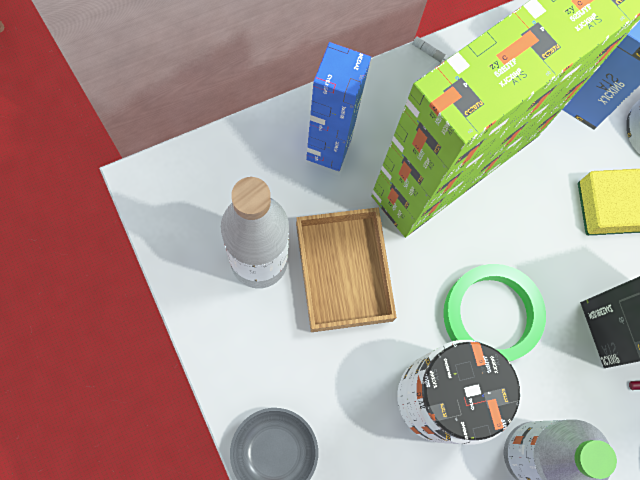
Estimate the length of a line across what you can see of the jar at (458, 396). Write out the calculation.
Physical span ≈ 8.8 cm
Edges: (458, 340), (458, 443)
Span in the image = 443 - 340 = 103 px
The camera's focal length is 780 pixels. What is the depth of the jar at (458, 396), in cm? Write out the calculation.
Depth = focal length × physical span / span in the image = 780 × 8.8 / 103 = 66.6 cm
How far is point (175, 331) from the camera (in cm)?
79.6
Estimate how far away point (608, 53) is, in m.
0.666
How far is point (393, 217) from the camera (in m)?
0.820
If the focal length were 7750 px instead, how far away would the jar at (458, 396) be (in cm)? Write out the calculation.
Depth = focal length × physical span / span in the image = 7750 × 8.8 / 103 = 662.1 cm
